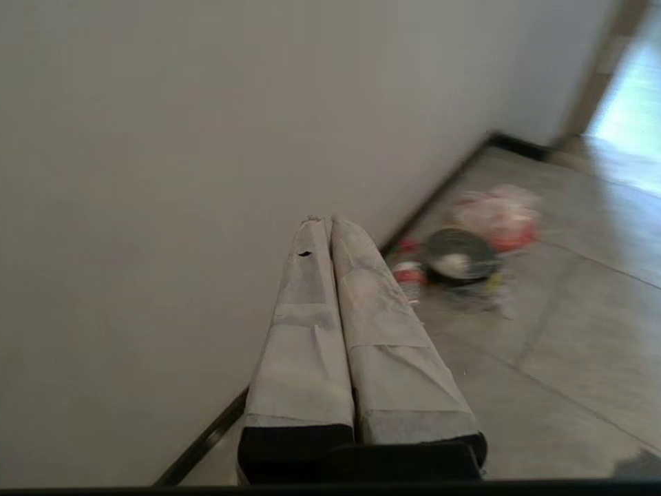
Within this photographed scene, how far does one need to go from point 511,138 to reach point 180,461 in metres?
1.365

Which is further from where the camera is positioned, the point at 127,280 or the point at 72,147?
the point at 127,280

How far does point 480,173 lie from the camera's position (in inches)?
55.51

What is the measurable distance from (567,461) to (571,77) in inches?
41.74

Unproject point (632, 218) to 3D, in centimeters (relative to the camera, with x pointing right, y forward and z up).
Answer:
(80.3, 127.5, 7.9)

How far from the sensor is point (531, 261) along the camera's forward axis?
113.9cm

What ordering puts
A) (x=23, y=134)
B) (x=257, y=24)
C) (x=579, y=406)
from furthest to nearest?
(x=579, y=406)
(x=257, y=24)
(x=23, y=134)

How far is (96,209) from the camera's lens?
1.297 ft

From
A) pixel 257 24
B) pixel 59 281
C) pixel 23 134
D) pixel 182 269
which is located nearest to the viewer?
pixel 23 134

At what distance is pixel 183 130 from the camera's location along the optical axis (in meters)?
0.435

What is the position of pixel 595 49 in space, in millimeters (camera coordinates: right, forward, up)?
(739, 1333, 555)

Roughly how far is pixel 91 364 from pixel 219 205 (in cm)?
23.1

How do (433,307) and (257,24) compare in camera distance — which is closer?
(257,24)

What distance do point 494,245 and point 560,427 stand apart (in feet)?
1.497

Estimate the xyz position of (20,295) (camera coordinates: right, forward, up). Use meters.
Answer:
(-0.275, 0.370, -0.042)

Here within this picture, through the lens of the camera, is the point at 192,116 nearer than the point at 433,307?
Yes

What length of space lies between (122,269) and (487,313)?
804mm

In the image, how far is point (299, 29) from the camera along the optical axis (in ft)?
1.655

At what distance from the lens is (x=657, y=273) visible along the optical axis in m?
1.127

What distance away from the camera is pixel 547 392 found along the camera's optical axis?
886 mm

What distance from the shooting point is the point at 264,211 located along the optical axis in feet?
2.002

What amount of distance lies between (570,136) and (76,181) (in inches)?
62.84

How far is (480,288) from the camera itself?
42.07 inches
